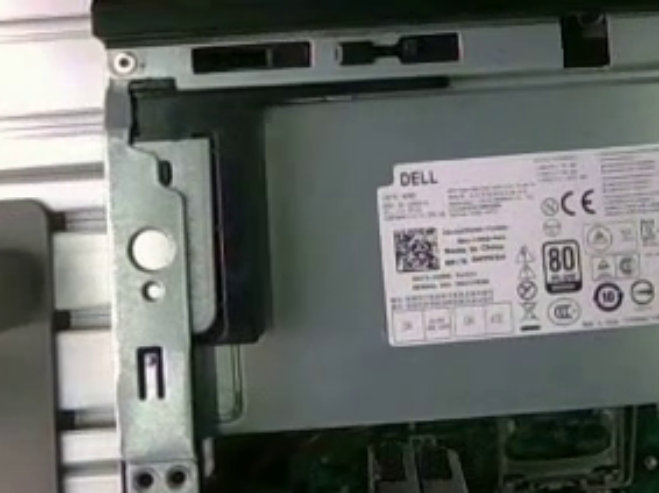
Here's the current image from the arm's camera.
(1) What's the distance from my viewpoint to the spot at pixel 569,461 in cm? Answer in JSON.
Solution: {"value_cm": 35.8}
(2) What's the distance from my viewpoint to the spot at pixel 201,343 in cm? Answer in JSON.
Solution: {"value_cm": 20.9}
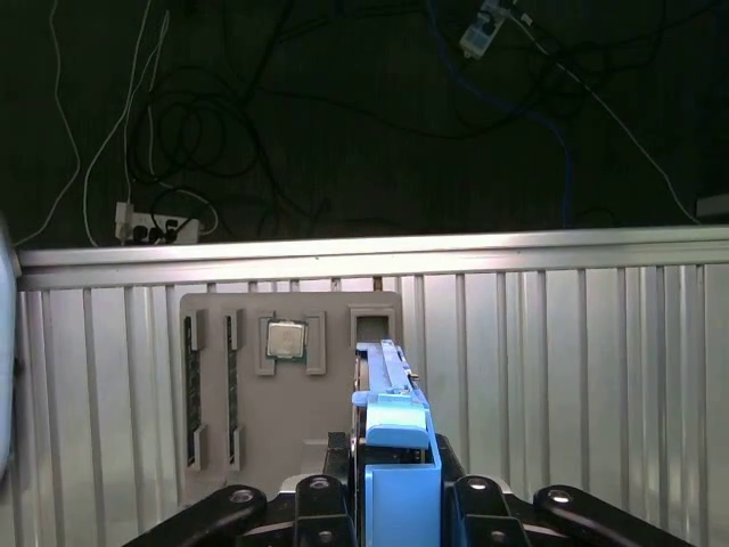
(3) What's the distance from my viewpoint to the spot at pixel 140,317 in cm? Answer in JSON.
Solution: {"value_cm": 43.0}
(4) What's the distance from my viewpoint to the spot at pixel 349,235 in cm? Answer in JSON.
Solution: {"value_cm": 127.0}
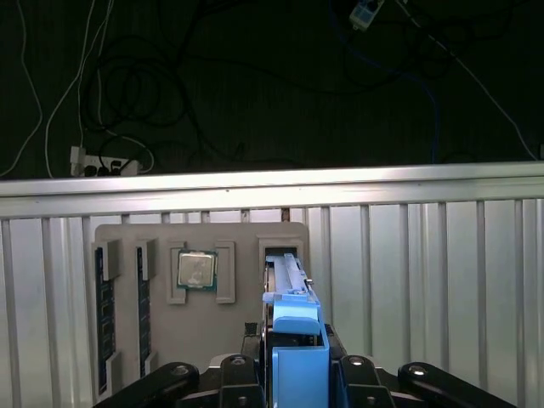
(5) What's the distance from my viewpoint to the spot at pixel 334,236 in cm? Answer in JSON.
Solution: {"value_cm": 34.0}
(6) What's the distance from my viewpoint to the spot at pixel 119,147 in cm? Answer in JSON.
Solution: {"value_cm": 116.0}
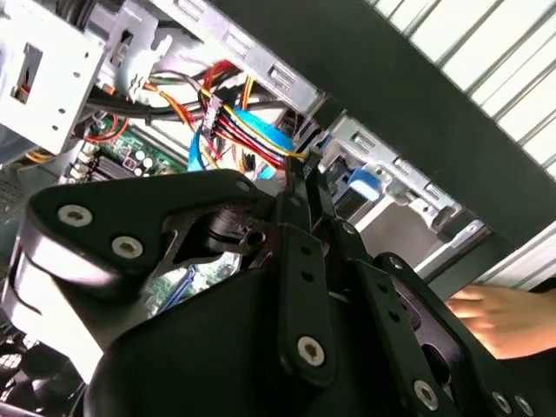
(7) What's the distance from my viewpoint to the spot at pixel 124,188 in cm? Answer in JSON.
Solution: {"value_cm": 8.4}
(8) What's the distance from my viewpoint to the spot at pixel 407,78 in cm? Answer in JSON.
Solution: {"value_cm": 13.9}
